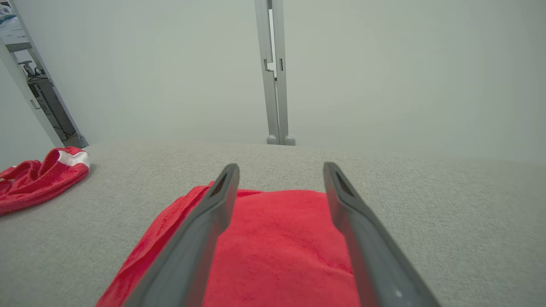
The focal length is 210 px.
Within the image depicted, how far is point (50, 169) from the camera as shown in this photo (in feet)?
1.16

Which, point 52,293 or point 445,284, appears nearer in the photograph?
point 445,284

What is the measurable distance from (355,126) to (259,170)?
47.4 centimetres

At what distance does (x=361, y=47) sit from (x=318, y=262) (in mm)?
607

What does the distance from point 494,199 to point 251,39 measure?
66.6cm

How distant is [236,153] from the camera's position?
0.42 metres

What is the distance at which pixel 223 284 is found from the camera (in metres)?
0.17

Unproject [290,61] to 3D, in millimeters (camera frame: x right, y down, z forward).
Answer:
(54, -283, 653)

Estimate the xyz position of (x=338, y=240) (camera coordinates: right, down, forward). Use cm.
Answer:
(5.7, 7.6, 18.2)

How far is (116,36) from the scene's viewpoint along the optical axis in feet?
2.45

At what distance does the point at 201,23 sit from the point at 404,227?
0.75 metres

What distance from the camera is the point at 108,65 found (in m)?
0.81

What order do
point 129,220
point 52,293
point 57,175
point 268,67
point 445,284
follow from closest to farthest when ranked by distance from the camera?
point 445,284 < point 52,293 < point 129,220 < point 57,175 < point 268,67

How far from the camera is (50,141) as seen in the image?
783mm

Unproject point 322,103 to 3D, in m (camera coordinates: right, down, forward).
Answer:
(0.164, -0.160, 0.693)

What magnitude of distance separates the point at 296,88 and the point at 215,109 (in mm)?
321

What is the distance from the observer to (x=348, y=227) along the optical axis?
0.257ft

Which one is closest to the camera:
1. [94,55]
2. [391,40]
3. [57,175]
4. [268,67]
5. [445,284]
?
[445,284]

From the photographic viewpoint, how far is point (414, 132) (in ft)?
2.19

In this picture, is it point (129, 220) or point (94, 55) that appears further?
point (94, 55)

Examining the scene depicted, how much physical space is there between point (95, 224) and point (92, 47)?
2.832ft

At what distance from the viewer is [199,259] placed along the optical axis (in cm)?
6.3
